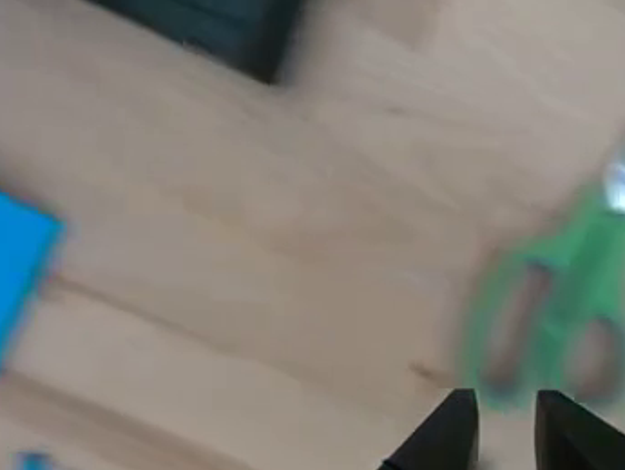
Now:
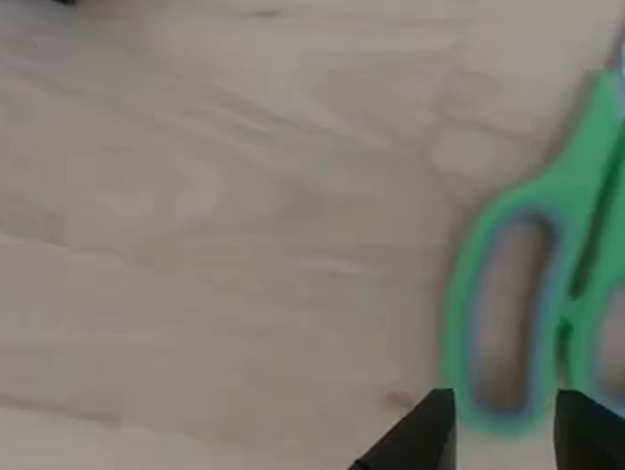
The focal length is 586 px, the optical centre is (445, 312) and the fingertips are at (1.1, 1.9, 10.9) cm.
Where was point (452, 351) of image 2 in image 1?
[470, 349]
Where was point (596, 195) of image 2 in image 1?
[579, 258]
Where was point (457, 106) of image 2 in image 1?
[498, 183]
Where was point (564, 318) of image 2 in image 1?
[552, 337]
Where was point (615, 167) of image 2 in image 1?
[596, 242]
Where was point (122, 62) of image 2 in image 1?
[295, 125]
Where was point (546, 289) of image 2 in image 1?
[538, 314]
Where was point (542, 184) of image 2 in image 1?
[546, 244]
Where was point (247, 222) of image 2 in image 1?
[350, 235]
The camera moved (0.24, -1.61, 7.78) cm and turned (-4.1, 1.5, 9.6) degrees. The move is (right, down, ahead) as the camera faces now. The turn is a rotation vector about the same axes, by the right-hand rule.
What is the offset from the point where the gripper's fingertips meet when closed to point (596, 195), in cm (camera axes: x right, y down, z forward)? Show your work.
Match in image 1: (579, 258)
Lens distortion: small
Without the rotation = (579, 258) rotated by (4.1, -1.5, -9.6) degrees = (550, 195)
Disparity in x = 550 - 596 = -46 px
Pixels from centre = 550 - 445 = 105 px
Depth = (focal length * move right - pixels from centre * move ahead) / disparity = (586 * 0.24 - 105 * 7.78) / (-46) = (140.64 - 816.9) / (-46) = -676.26 / (-46) = 14.7 cm
Right of the camera = (x - centre x) * depth / focal length = (596 - 445) * 14.7 / 586 = 3.8 cm
Down from the camera = (y - centre y) * depth / focal length = (195 - 312) * 14.7 / 586 = -2.9 cm
From the fingertips = (right, down, depth) - fingertips = (3.8, -2.9, 14.7) - (1.1, 1.9, 10.9) = (2.7, -4.8, 3.8) cm
Would the fingertips close on that exact spot? no
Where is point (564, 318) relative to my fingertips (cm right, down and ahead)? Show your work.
Match in image 1: (552, 337)
Lens distortion: small
Without the rotation = (552, 337) rotated by (4.1, -1.5, -9.6) degrees = (535, 278)
Disparity in y = 278 - 318 = -40 px
Pixels from centre = 278 - 312 = -34 px
Depth = (focal length * move down - pixels from centre * move ahead) / disparity = (586 * (-1.61) - (-34) * 7.78) / (-40) = (-943.46 - (-264.52)) / (-40) = -678.94 / (-40) = 17.0 cm
Right of the camera = (x - centre x) * depth / focal length = (564 - 445) * 17.0 / 586 = 3.5 cm
Down from the camera = (y - centre y) * depth / focal length = (318 - 312) * 17.0 / 586 = 0.2 cm
From the fingertips = (right, down, depth) - fingertips = (3.5, 0.2, 17.0) - (1.1, 1.9, 10.9) = (2.4, -1.7, 6.1) cm
Would the fingertips close on that exact spot? no
